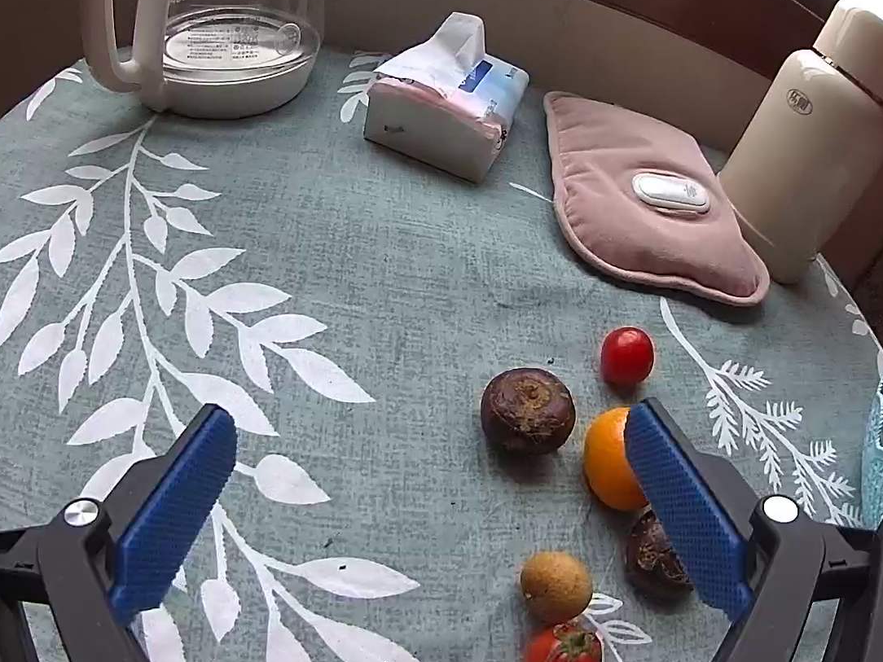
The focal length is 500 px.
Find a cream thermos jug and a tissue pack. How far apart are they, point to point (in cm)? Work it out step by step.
Cream thermos jug: at (819, 142), depth ≈ 29.5 cm
Tissue pack: at (448, 102), depth ≈ 31.6 cm
Difference in the image plane ≈ 29.0 cm
Depth difference = 31.6 − 29.5 = 2.1 cm
Straight-line distance = √(difference in the image plane² + depth difference²) = √(29.0² + 2.1²) = 29.1 cm
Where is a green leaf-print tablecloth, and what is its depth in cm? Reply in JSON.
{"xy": [354, 256], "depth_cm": 25.6}
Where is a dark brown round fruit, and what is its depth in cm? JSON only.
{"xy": [527, 409], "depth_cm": 19.3}
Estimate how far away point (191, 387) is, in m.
0.185
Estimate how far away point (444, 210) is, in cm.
30.0
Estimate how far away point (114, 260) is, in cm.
21.4
